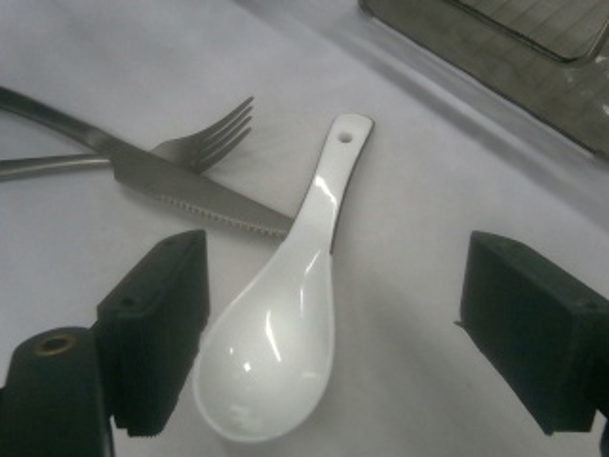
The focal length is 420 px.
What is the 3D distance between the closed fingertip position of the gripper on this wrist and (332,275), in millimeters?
46

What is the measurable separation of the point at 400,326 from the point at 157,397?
96 millimetres

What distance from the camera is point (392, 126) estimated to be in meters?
0.181

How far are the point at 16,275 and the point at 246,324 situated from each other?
11.2cm

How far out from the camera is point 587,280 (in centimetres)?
14.2

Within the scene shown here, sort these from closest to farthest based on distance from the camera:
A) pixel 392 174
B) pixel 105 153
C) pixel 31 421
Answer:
pixel 31 421 → pixel 392 174 → pixel 105 153

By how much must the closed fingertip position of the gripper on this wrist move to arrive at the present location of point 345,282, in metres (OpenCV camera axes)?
(0.008, 0.014, 0.043)

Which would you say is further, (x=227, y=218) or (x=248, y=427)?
(x=227, y=218)

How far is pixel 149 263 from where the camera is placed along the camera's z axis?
0.084 meters

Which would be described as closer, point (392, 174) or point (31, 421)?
point (31, 421)

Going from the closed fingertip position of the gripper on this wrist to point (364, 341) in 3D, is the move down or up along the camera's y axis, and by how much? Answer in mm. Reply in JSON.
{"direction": "down", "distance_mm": 33}

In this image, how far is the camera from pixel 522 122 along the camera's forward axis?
17.2 cm

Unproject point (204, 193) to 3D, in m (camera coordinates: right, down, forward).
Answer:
(-0.042, -0.015, 0.172)

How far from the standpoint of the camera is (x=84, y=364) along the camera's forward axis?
2.38 inches

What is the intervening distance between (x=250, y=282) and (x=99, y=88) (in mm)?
144

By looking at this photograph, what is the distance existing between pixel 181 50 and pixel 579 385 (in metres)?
0.227

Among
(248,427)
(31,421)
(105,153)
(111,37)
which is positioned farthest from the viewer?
(111,37)

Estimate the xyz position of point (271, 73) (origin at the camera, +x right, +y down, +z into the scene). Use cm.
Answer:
(-1.7, -7.7, 20.6)

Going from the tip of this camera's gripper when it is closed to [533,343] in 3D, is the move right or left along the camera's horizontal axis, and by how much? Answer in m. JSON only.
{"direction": "right", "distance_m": 0.033}

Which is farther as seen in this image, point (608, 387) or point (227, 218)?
point (227, 218)

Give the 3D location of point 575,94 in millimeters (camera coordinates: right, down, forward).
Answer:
(96, -48, 147)

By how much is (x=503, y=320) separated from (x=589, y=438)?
0.053 meters

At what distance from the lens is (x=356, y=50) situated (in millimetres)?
203

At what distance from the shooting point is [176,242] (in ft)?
0.309

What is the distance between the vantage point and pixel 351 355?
0.144 metres

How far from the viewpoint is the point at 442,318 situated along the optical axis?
14.4 cm

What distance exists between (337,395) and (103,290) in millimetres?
103
